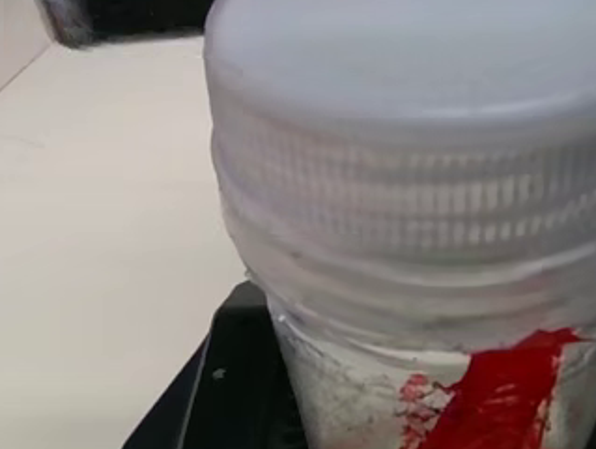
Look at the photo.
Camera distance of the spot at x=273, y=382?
roughly 0.063 metres

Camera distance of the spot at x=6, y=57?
roughly 0.550 metres

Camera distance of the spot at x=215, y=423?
roughly 0.061 metres

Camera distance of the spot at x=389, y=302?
roughly 0.052 metres

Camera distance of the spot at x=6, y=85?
roughly 0.513 metres

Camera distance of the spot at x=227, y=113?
roughly 0.055 metres

